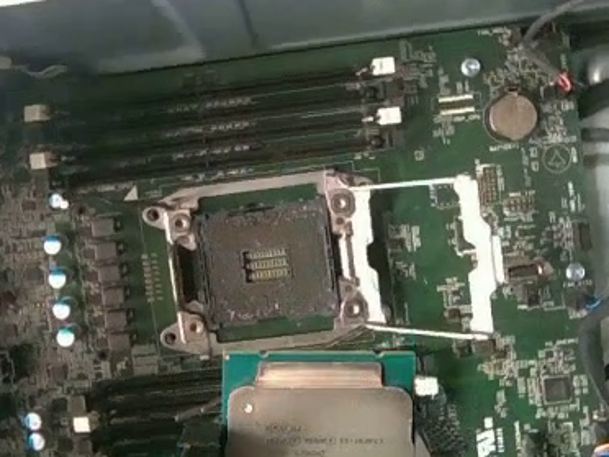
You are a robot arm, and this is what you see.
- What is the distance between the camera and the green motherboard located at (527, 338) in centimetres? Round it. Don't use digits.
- thirty centimetres
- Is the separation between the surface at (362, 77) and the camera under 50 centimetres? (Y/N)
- Y
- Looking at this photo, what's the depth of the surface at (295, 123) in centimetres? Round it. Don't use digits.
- twenty-eight centimetres
